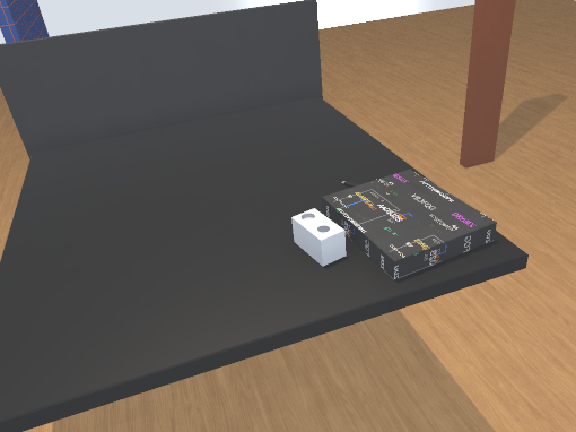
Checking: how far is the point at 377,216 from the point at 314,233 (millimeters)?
122 millimetres
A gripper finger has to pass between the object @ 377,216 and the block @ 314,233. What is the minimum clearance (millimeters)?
29 millimetres
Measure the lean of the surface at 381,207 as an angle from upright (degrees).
90°
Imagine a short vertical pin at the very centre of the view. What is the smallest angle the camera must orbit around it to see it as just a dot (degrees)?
59°
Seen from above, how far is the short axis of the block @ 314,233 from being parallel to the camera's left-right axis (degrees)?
27°
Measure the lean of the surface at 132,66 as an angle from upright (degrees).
0°
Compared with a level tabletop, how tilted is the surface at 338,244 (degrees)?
90°
